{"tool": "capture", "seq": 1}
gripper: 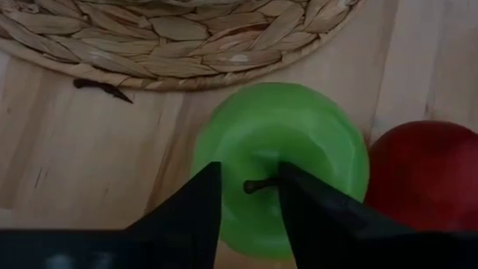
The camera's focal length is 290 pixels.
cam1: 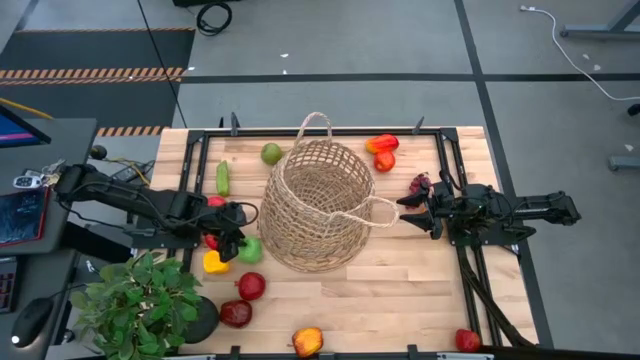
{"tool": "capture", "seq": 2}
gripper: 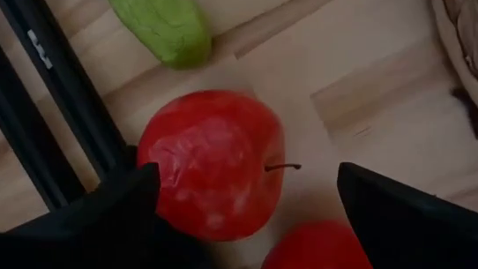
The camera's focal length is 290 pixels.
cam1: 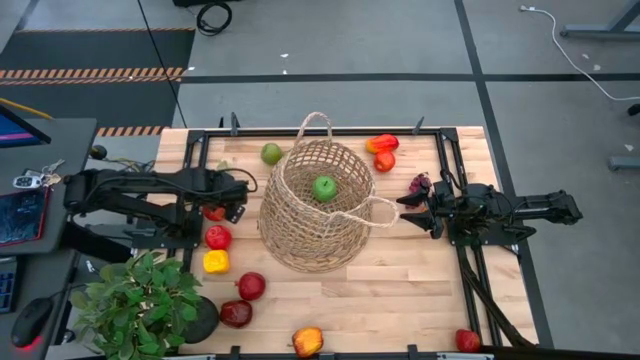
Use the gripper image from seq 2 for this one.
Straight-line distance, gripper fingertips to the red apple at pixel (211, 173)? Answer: About 1.0 inches.
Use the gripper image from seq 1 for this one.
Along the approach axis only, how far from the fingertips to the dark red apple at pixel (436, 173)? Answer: About 1.3 inches.
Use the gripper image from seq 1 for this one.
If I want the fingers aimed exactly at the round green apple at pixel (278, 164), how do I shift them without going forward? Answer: 0.3 inches to the right, 0.3 inches up.
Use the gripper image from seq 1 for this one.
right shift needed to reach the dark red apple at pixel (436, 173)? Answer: Yes.
